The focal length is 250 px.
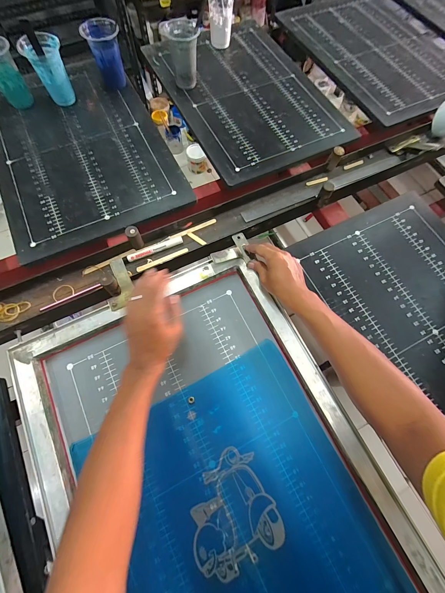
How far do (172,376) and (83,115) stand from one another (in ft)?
2.360

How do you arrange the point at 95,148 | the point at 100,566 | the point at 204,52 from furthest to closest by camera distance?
1. the point at 204,52
2. the point at 95,148
3. the point at 100,566

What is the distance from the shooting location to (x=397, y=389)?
336 mm

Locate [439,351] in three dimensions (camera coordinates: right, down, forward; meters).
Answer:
(0.414, 0.106, 0.482)

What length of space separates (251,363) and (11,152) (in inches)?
29.85

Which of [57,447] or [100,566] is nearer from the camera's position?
[100,566]

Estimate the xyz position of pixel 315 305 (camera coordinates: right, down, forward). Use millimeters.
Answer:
(151, 15, 408)

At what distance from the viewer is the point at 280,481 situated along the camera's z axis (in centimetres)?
40.1

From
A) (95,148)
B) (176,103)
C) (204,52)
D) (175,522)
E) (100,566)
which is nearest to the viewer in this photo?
(100,566)

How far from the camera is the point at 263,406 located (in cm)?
43.6

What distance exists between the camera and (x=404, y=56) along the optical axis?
32.25 inches

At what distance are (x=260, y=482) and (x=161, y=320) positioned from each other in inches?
11.76

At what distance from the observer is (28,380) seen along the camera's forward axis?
1.346 ft

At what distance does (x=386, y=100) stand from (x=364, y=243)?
0.509m

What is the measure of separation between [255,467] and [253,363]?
0.529 feet

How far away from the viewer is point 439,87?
767 millimetres

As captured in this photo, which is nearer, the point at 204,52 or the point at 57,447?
the point at 57,447

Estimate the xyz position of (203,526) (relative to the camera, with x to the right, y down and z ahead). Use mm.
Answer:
(-29, 346, 378)

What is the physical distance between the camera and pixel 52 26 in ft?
4.951

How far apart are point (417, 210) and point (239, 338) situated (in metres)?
0.523

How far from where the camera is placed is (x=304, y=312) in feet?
1.342

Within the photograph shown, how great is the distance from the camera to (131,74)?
139.7 cm

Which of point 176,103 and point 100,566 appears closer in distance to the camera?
point 100,566
